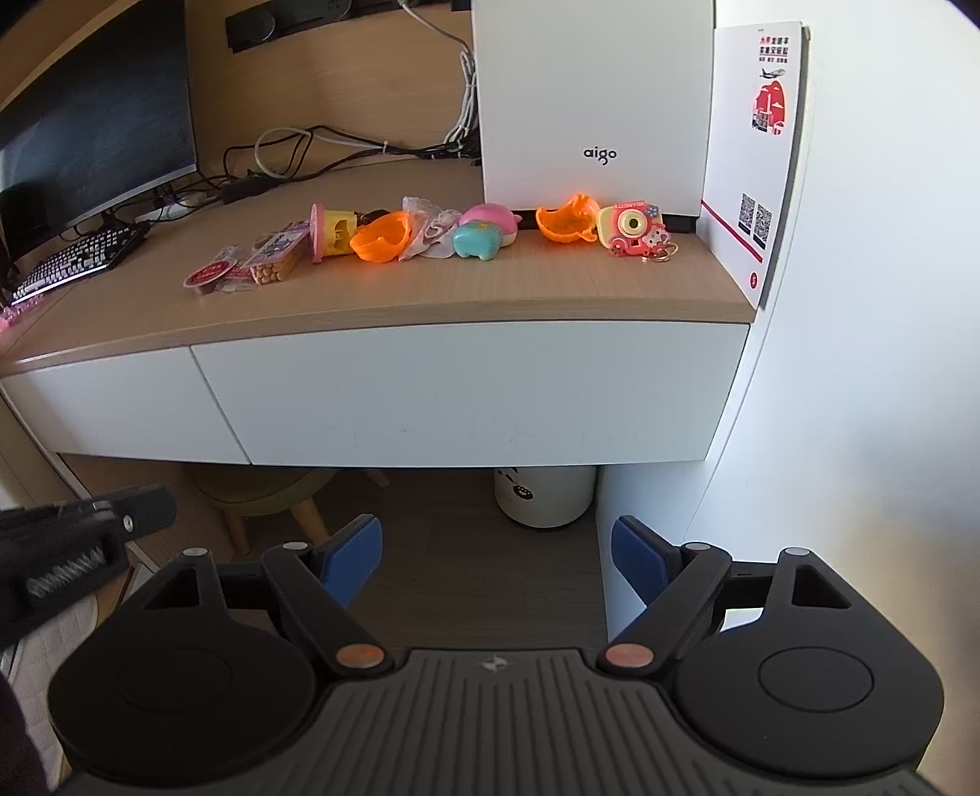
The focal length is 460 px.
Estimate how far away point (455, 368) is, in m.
0.36
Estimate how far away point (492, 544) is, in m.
1.12
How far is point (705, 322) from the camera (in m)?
0.33
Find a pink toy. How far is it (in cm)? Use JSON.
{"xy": [495, 214], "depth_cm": 37.6}
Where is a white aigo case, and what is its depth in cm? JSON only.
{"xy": [593, 95], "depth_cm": 34.0}
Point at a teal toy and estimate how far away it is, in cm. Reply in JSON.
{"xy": [478, 239], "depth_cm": 37.1}
